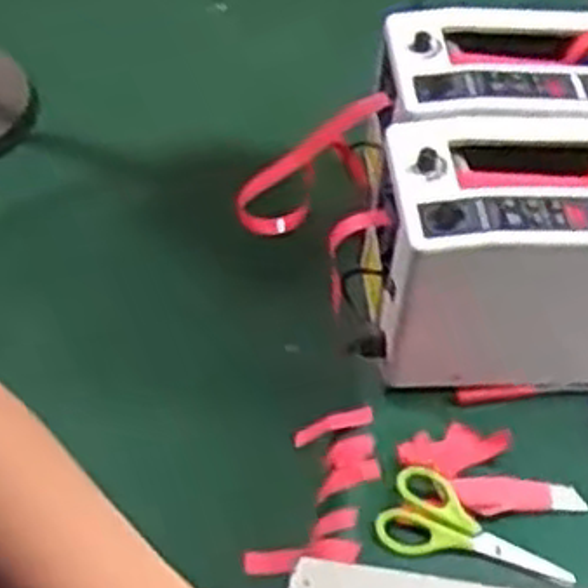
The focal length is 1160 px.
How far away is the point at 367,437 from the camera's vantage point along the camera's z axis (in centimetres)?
79.9

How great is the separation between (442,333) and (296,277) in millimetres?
1076

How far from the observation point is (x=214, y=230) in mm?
1867

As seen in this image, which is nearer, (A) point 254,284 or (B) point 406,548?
(B) point 406,548

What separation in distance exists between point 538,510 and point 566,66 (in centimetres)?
33.9

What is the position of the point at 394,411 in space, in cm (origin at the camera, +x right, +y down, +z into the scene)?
(7.1, 8.3, 81.4)

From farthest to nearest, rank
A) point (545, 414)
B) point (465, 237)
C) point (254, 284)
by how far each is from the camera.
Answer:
point (254, 284)
point (545, 414)
point (465, 237)

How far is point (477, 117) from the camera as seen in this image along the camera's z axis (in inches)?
32.43

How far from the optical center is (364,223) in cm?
81.5

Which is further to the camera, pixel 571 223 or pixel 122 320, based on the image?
pixel 122 320

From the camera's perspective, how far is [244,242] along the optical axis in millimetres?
1853

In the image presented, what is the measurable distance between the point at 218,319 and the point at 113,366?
0.228 meters

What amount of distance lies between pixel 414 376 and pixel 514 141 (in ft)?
0.589

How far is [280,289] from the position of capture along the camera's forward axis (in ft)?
6.171

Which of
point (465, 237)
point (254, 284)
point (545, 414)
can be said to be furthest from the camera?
point (254, 284)

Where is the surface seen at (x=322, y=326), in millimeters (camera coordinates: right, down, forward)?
(47, 53, 1884)

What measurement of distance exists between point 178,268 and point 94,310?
18.6 centimetres

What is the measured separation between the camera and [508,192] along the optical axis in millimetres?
784

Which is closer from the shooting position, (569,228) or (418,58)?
(569,228)

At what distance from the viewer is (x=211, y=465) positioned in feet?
6.596

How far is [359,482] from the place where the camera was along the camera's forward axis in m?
0.781

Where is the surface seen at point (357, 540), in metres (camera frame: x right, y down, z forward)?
(0.041, 0.160, 0.746)

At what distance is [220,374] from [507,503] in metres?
1.232
